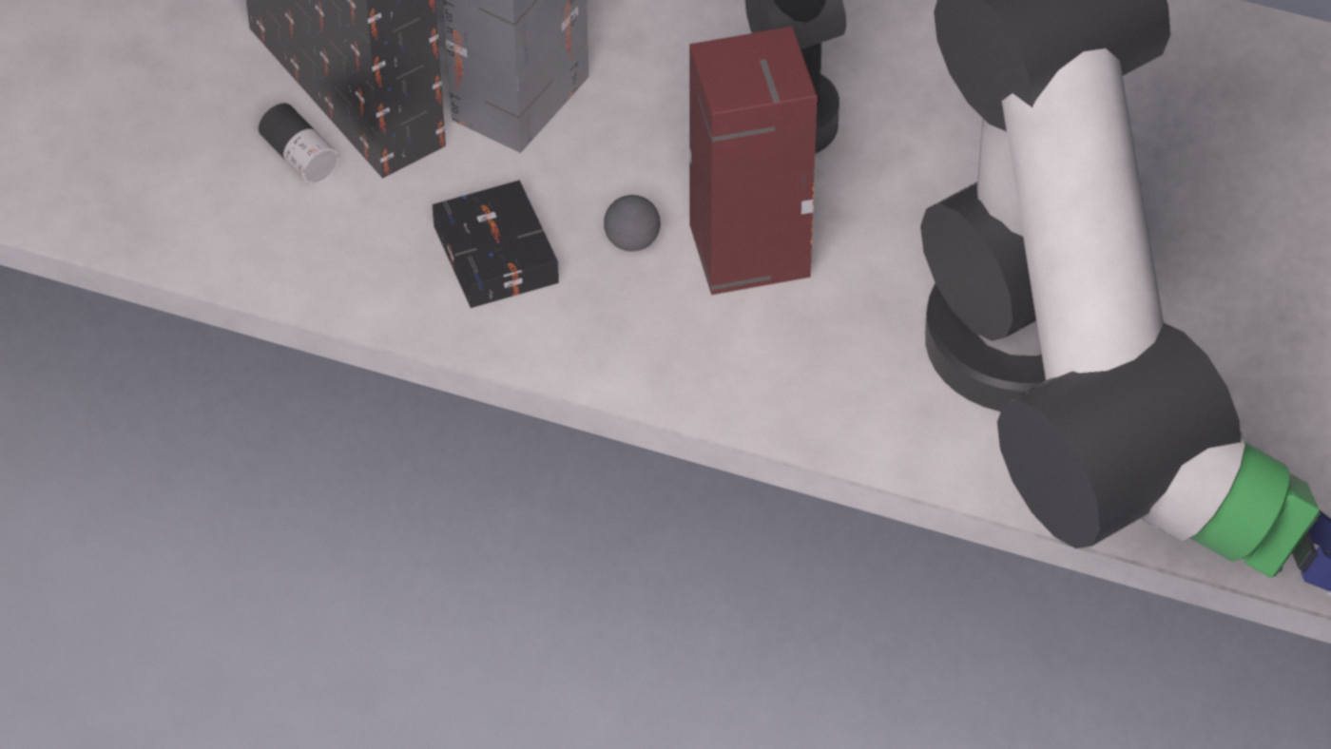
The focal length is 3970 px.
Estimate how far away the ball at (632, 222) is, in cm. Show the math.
True span ≈ 4.2 cm
Edges: (632, 195), (632, 251)
Apparent span = 251 - 195 = 56 px
Depth = focal length · true span / apparent span = 3970 · 4.2 / 56 = 297.8 cm
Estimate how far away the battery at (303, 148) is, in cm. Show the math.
True span ≈ 6.9 cm
Edges: (266, 111), (329, 174)
Apparent span = √((329 - 266)² + (174 - 111)²) = 89 px
Depth = focal length · true span / apparent span = 3970 · 6.9 / 89 = 307.8 cm
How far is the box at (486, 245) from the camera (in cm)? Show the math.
True span ≈ 7.5 cm
Edges: (447, 257), (543, 229)
Apparent span = √((543 - 447)² + (257 - 229)²) = 100 px
Depth = focal length · true span / apparent span = 3970 · 7.5 / 100 = 297.8 cm
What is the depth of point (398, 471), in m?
3.725
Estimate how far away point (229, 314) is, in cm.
295.3
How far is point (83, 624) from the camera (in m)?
3.615
